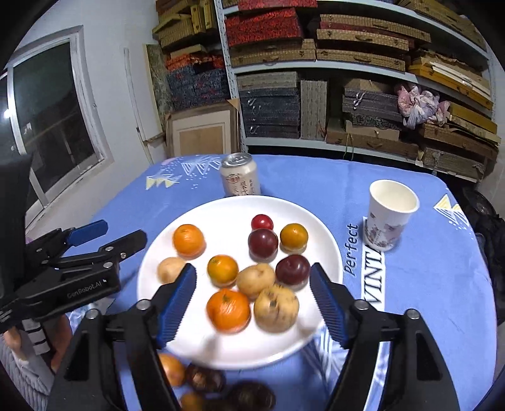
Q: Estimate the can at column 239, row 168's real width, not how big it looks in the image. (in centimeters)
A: 5.9
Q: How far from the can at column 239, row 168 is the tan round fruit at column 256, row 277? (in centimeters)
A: 18.1
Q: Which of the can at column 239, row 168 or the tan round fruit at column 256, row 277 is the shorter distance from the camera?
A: tan round fruit
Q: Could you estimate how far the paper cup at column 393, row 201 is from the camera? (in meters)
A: 0.218
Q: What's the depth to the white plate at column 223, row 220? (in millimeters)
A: 316
